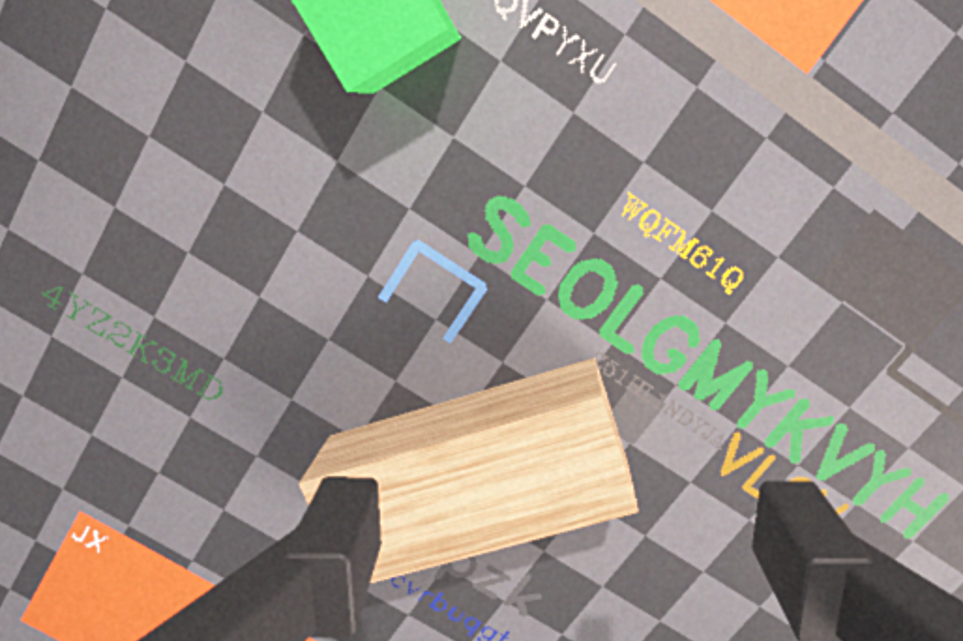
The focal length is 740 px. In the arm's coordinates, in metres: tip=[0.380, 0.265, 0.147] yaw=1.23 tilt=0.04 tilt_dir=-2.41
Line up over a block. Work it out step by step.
Block: at (488, 469)
Where the gripper would land: (558, 331)
Gap right in the picture ~ -0.022 m
Gap up in the picture ~ -0.036 m
Picture right, in the arm's axes = (cos(yaw), sin(yaw)) = (cos(1.23), sin(1.23)) = (0.334, 0.942)
Picture up, in the arm's axes = (-sin(yaw), cos(yaw)) = (-0.942, 0.334)
Move = gap right * picture right + gap up * picture up = -0.022 * (0.334, 0.942) + (-0.036) * (-0.942, 0.334) = (0.027, -0.033) m
New position = tip + move = (0.380, 0.265) + (0.027, -0.033) = (0.407, 0.232) m
Length of the move = sqrt(0.027**2 + (-0.033)**2) = 0.043 m
Lined up to begin with (within 0.02 m)? 0.043 >= 0.02, so no
